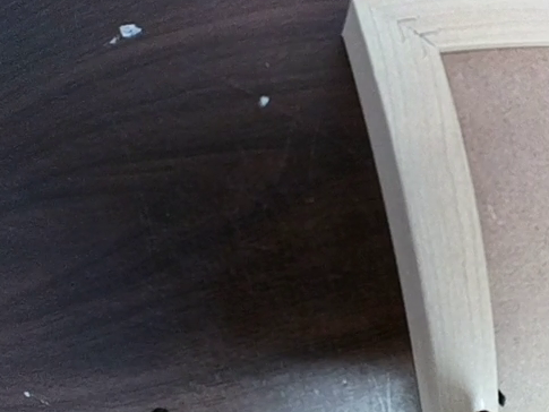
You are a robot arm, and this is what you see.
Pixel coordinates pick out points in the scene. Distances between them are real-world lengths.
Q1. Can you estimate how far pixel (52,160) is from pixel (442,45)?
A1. It's about 12.8 cm.

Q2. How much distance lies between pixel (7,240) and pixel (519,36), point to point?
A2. I'd say 18.6 cm.

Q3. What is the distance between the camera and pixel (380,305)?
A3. Roughly 11.0 cm from the viewpoint.

